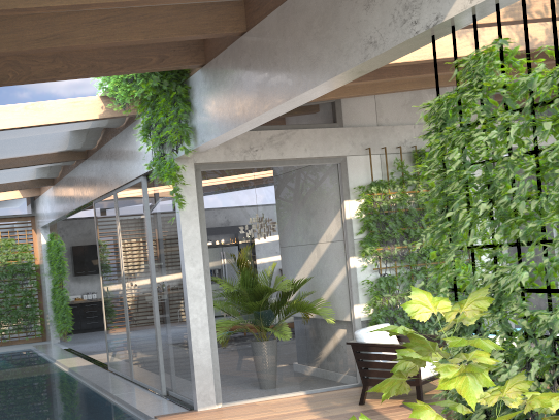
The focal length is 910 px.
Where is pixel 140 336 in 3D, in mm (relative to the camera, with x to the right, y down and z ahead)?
(-1853, 1695, 12134)

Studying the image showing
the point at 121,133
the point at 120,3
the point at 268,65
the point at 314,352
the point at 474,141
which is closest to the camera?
the point at 474,141

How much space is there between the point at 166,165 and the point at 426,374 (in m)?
3.38

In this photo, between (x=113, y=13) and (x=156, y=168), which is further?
(x=156, y=168)

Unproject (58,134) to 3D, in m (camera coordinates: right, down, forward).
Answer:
(-3.17, -1.07, 13.20)

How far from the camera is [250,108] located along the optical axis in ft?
24.6

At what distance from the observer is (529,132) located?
4.42m

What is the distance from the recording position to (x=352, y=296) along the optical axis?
412 inches

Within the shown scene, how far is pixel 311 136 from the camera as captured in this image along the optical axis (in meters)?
10.4

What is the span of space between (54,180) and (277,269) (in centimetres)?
986

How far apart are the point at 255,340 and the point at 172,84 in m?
2.95

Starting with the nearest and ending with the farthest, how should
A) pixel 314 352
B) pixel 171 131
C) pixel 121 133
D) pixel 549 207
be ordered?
pixel 549 207 → pixel 171 131 → pixel 314 352 → pixel 121 133

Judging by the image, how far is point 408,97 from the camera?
430 inches

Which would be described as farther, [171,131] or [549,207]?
[171,131]

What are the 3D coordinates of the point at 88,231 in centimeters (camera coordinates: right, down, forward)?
(-513, 59, 2452)

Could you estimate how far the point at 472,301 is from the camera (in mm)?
2404

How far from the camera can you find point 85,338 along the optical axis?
2173 centimetres

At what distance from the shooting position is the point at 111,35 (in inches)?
280

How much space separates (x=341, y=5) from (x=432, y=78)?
4.84 m

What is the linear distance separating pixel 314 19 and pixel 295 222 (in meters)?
4.34

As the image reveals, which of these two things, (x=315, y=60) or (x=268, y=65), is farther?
(x=268, y=65)

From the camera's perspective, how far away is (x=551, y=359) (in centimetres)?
419

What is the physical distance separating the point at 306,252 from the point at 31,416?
154 inches
